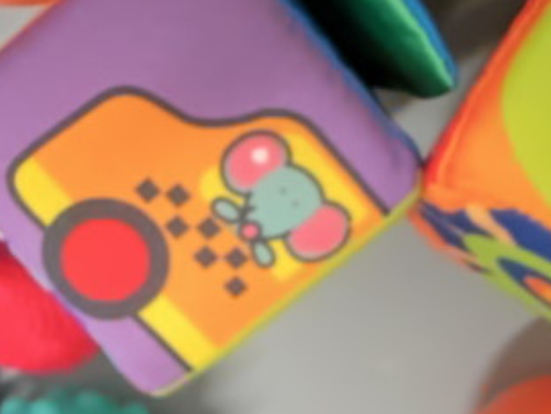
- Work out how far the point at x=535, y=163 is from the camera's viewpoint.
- 0.168 m.
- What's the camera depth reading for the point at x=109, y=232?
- 0.179 m.
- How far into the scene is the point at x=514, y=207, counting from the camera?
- 0.170 m.
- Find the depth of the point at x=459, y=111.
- 0.177 m.
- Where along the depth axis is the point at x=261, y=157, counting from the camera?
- 0.174 m.
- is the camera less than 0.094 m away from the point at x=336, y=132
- Nope.
